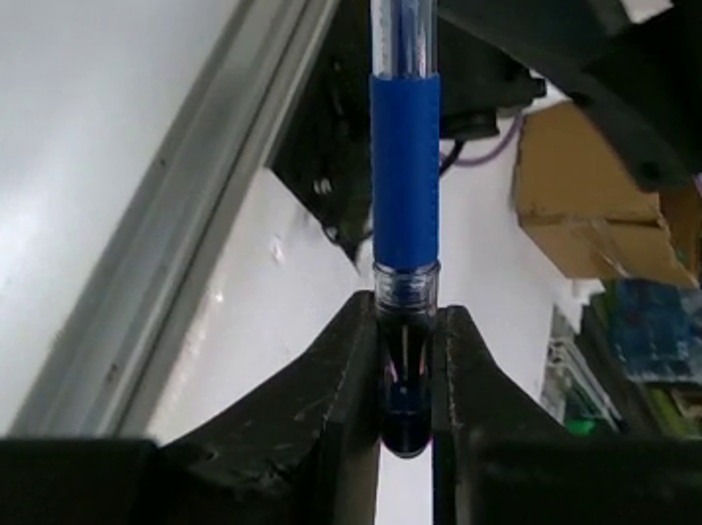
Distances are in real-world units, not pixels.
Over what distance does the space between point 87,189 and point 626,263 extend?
650mm

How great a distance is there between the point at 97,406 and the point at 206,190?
0.138 m

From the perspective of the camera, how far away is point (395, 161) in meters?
0.112

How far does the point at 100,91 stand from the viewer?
40.1 centimetres

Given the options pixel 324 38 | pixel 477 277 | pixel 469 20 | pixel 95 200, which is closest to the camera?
pixel 469 20

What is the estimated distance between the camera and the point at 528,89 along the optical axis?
1.508 ft

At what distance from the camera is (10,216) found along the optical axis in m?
0.359

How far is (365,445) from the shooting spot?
4.14 inches

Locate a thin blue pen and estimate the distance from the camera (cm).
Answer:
[404, 142], 11.0 cm

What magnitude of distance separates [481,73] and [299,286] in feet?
0.596

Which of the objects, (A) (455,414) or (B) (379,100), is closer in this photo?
(A) (455,414)

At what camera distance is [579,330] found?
0.995m

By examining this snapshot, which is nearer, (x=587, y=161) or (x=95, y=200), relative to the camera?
(x=95, y=200)

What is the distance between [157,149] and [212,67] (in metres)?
0.071

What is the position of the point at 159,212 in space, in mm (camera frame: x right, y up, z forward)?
(-103, 28, 432)

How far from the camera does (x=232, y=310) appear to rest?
46.2 centimetres

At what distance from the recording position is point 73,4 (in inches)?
15.38

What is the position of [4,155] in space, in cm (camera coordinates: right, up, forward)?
(-15.2, 4.8, 35.7)
